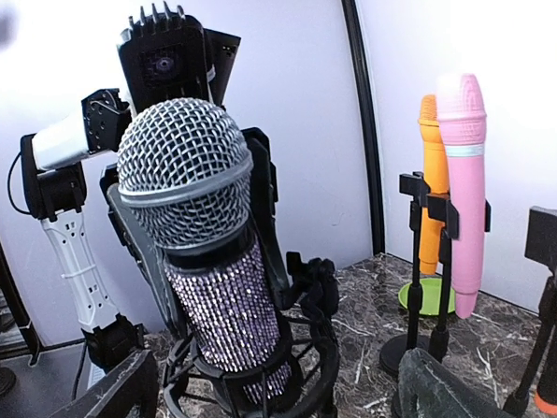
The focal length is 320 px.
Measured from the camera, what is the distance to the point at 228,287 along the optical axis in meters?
0.118

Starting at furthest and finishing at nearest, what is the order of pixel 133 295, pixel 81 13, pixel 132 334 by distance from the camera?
pixel 133 295
pixel 81 13
pixel 132 334

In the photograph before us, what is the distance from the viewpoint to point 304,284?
7.87 inches

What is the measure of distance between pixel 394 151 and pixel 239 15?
544 millimetres

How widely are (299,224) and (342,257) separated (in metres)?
0.187

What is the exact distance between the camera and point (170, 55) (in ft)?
0.386

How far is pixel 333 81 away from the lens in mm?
833

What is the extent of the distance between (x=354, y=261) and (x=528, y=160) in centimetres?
59.3

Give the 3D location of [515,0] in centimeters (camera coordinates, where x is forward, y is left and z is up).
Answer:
(39.7, -44.6, 39.1)

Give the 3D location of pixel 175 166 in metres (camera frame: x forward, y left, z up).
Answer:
(0.102, 0.034, 0.014)

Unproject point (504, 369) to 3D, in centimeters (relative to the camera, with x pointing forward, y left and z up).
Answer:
(38.8, -36.9, -26.3)

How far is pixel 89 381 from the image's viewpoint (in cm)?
49.5

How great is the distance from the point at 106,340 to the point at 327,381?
0.450m

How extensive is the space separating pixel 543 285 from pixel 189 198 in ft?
2.340

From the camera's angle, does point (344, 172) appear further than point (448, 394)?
Yes

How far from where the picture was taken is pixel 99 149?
0.882ft

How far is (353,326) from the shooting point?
60.9 centimetres

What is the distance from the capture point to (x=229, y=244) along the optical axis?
0.115m

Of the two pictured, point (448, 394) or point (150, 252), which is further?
point (150, 252)

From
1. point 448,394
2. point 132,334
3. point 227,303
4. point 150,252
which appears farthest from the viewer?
point 132,334

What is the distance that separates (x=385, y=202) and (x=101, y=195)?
0.768 m

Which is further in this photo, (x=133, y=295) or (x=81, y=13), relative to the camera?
(x=133, y=295)

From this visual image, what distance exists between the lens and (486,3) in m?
0.454
